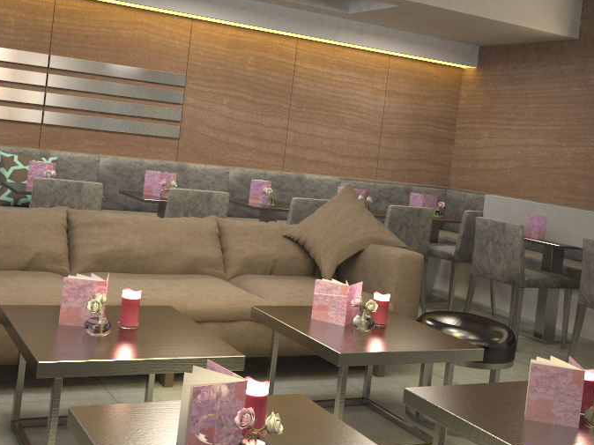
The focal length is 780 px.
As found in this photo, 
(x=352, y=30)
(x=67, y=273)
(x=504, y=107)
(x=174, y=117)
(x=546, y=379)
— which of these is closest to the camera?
(x=546, y=379)

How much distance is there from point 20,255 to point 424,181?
4631mm

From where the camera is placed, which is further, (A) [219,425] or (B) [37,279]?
(B) [37,279]

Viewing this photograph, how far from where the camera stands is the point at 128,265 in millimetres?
3663

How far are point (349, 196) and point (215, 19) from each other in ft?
8.09

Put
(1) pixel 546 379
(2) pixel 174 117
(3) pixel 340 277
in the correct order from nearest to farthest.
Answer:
1. (1) pixel 546 379
2. (3) pixel 340 277
3. (2) pixel 174 117

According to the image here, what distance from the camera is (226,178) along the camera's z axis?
6094 mm

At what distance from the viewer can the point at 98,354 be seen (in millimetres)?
2335

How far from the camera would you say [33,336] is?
95.8 inches

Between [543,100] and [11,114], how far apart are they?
425cm

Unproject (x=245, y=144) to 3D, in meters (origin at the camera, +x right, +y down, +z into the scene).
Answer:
(-0.42, -0.64, 6.33)

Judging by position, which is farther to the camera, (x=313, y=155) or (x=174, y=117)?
(x=313, y=155)

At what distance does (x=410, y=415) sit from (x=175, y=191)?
186 centimetres

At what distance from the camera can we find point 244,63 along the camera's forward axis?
6.22m

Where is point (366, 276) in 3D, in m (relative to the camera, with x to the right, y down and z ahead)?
(0.35, 0.27, 4.08)

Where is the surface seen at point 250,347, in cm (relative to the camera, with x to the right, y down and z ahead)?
(-21, 55, 354)

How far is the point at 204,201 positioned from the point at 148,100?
1612 mm

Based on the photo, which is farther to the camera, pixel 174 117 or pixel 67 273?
pixel 174 117

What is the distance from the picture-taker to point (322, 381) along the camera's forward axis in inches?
149

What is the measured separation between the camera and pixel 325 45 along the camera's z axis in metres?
6.58

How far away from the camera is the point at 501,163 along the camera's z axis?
273 inches

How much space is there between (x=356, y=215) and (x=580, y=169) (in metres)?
2.84

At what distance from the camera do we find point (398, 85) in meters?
7.03
